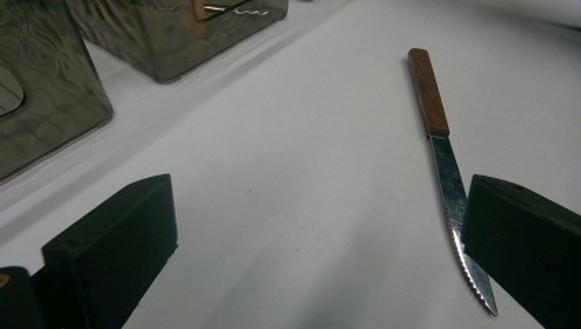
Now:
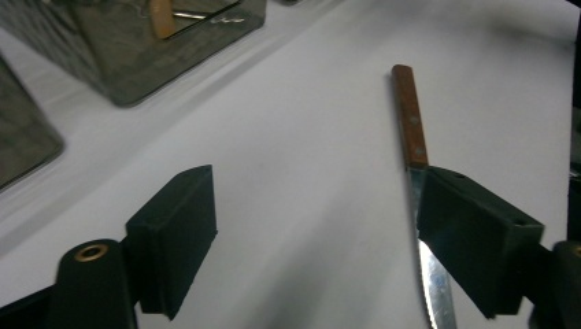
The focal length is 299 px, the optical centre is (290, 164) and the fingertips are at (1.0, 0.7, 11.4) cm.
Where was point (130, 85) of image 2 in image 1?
[170, 64]
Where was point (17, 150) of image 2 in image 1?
[73, 115]
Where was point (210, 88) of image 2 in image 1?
[240, 70]
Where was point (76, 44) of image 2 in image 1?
[126, 21]
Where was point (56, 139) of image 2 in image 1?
[108, 107]
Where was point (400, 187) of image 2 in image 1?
[423, 152]
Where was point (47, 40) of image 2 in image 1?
[97, 23]
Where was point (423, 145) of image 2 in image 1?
[443, 115]
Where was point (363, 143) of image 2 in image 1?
[385, 115]
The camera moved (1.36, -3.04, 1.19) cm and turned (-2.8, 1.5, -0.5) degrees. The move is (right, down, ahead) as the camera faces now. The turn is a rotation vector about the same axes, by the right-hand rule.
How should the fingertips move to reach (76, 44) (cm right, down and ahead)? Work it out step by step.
Same point in image 1: (126, 21)
Lens distortion: small
Corrected for the turn = (126, 21) rotated by (2.8, -1.5, 0.5) degrees = (113, -1)
Disparity in y = -1 − 44 = -45 px
Pixels from centre = -1 − 164 = -165 px
Depth = (focal length × move down − pixels from centre × move ahead) / disparity = (299 × (-3.04) − (-165) × 1.19) / (-45) = (-908.96 − (-196.35)) / (-45) = -712.61 / (-45) = 15.8 cm
Right of the camera ≈ -11.5 cm
Down from the camera ≈ -6.4 cm
Offset = (right, down, depth) − fingertips = (-11.5, -6.4, 15.8) − (1.0, 0.7, 11.4) = (-12.5, -7.1, 4.4) cm
If I closed now, would that point be between the fingertips? no
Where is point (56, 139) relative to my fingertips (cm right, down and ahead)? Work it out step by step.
Same point in image 1: (108, 107)
Lens distortion: small
Corrected for the turn = (108, 107) rotated by (2.8, -1.5, 0.5) degrees = (96, 89)
Disparity in y = 89 − 139 = -50 px
Pixels from centre = 89 − 164 = -75 px
Depth = (focal length × move down − pixels from centre × move ahead) / disparity = (299 × (-3.04) − (-75) × 1.19) / (-50) = (-908.96 − (-89.25)) / (-50) = -819.71 / (-50) = 16.4 cm
Right of the camera ≈ -13.0 cm
Down from the camera ≈ -1.4 cm
Offset = (right, down, depth) − fingertips = (-13.0, -1.4, 16.4) − (1.0, 0.7, 11.4) = (-14.0, -2.1, 5.0) cm
If I closed now, would that point be between the fingertips? no
